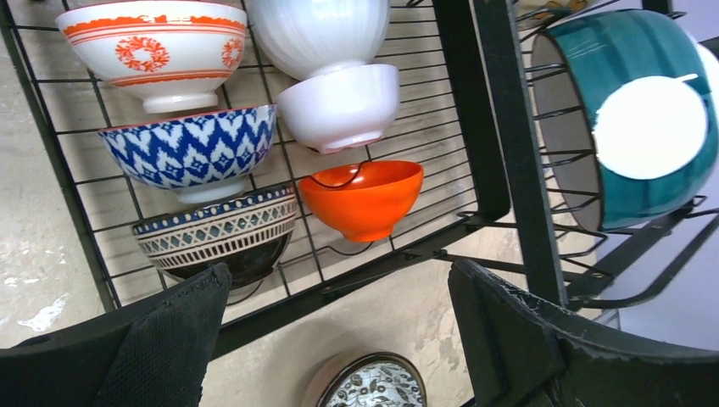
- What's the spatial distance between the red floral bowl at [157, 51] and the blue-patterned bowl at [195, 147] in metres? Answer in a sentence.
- As the crow flies, the red floral bowl at [157, 51] to the blue-patterned bowl at [195, 147] is 0.060 meters.
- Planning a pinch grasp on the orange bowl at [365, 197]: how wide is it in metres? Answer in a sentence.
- A gripper closing on the orange bowl at [365, 197] needs an opening of about 0.093 meters.
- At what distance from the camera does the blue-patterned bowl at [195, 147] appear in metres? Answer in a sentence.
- From where the picture was taken, the blue-patterned bowl at [195, 147] is about 0.210 meters away.
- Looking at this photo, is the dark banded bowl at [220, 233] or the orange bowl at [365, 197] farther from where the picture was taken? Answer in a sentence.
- Ranking the dark banded bowl at [220, 233] and the orange bowl at [365, 197] by depth, the farther comes out as the orange bowl.
